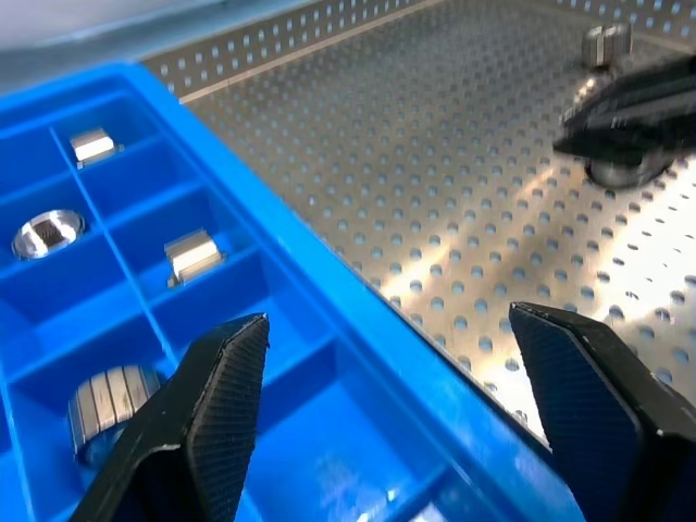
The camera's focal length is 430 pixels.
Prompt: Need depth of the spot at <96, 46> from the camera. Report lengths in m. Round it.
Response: 0.42

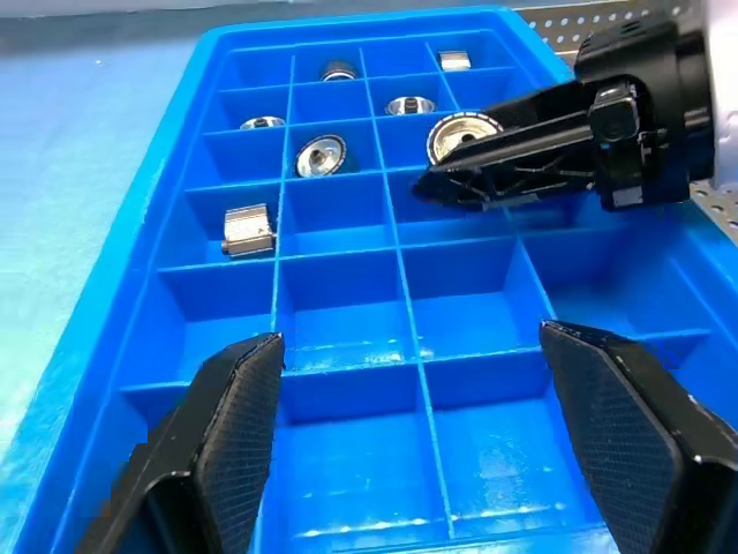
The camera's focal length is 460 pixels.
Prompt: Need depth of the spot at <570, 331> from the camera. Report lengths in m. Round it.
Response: 0.09

